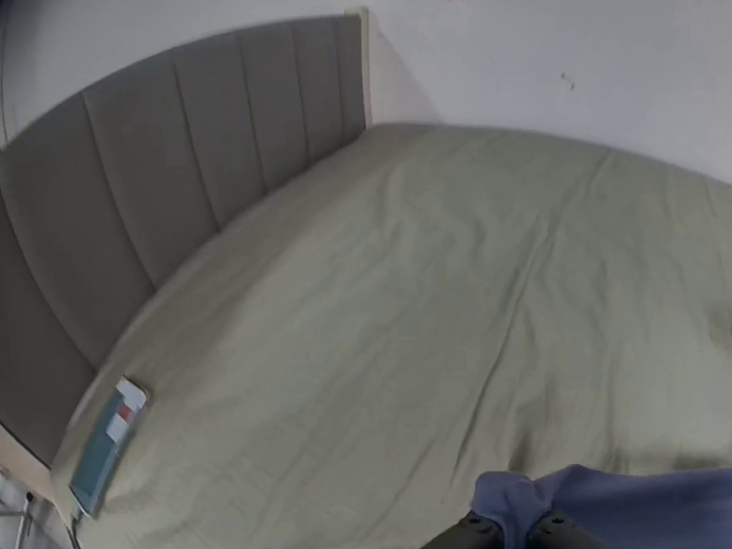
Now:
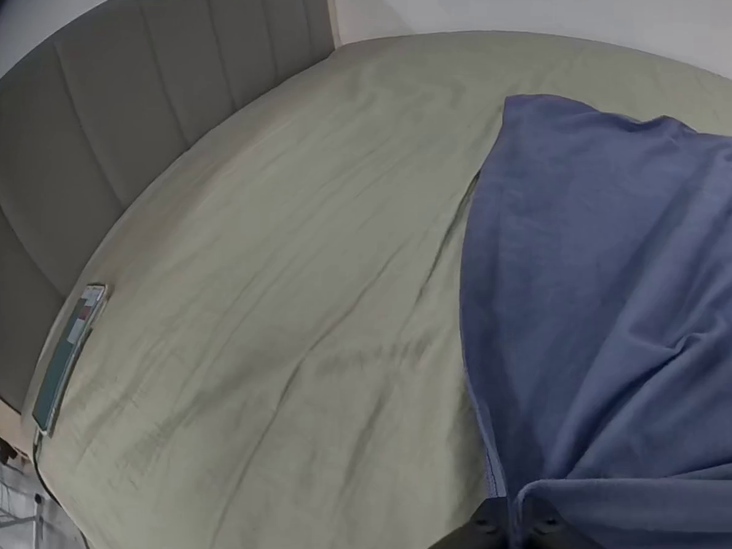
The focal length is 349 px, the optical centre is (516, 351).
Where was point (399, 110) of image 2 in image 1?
[424, 257]
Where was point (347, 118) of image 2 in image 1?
[375, 257]
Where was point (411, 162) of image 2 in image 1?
[435, 342]
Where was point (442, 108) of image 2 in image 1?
[464, 262]
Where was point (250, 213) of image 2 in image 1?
[288, 368]
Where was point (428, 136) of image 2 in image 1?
[451, 305]
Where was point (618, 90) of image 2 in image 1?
[629, 234]
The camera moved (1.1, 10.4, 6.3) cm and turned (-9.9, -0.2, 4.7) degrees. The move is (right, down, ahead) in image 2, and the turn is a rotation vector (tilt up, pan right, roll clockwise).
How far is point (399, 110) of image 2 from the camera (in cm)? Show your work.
Same point in image 1: (424, 257)
Lens distortion: too large to triangulate
Estimated depth: about 33.0 cm
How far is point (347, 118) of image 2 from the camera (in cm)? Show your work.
Same point in image 1: (375, 257)
Lens distortion: too large to triangulate
Estimated depth: about 32.2 cm
